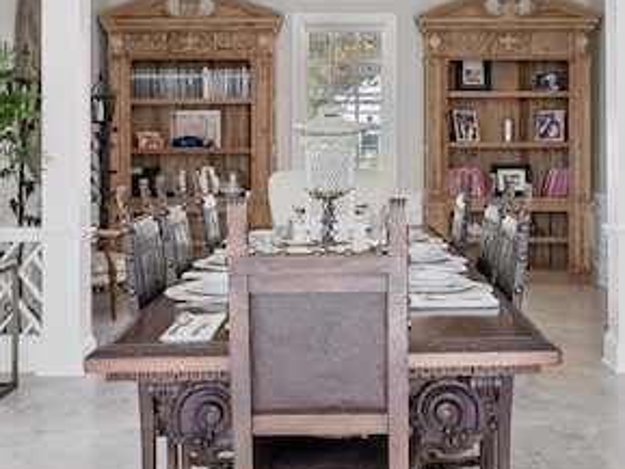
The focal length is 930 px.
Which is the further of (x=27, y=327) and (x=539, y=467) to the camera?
(x=27, y=327)

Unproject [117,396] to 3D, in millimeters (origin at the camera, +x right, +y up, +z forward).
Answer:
(-928, -769, 4545)

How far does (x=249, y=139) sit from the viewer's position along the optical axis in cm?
790

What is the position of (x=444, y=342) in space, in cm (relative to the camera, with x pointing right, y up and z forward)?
(30, -24, 210)

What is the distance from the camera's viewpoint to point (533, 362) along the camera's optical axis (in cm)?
207

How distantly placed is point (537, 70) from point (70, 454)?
5.63m

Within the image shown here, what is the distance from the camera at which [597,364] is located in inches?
201

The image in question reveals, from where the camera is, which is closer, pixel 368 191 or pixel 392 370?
pixel 392 370

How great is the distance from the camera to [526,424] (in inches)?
159

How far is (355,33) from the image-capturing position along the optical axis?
7.99 m

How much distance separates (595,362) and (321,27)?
4.06 metres

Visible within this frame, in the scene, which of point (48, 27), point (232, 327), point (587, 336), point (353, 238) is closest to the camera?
point (232, 327)

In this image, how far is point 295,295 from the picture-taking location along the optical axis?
1.92 metres

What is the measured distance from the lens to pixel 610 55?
16.2 feet

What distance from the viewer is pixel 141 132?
25.8 feet

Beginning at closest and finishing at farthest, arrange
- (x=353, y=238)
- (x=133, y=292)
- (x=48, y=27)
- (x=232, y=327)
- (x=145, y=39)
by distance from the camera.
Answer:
1. (x=232, y=327)
2. (x=133, y=292)
3. (x=353, y=238)
4. (x=48, y=27)
5. (x=145, y=39)

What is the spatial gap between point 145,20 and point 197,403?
19.1 feet

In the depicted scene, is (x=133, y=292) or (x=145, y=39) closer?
(x=133, y=292)

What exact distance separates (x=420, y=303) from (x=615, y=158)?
283 centimetres

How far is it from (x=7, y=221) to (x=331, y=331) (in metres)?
4.66

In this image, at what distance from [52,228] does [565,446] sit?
280cm

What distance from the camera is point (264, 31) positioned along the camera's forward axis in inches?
299

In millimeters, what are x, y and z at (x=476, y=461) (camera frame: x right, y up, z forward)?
(578, -792, 3309)
